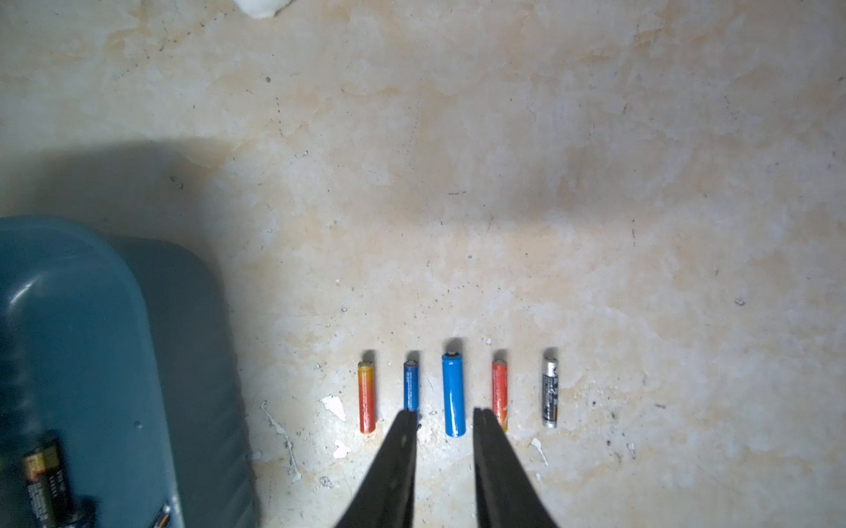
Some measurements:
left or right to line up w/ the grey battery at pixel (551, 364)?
right
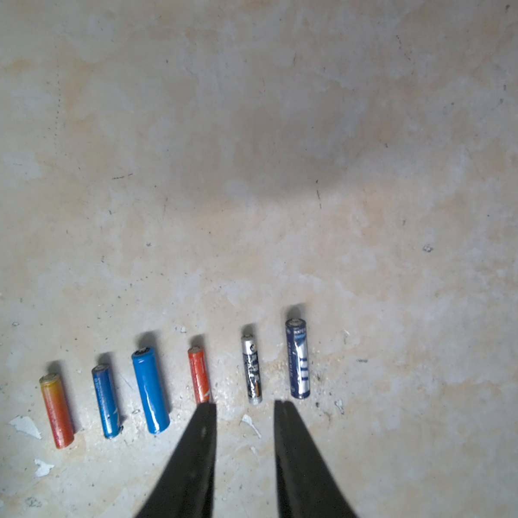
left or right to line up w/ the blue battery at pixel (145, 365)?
left
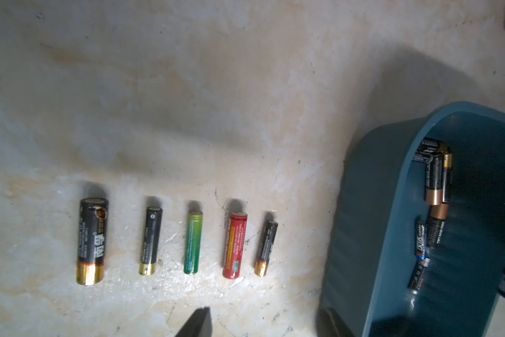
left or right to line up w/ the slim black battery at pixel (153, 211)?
left
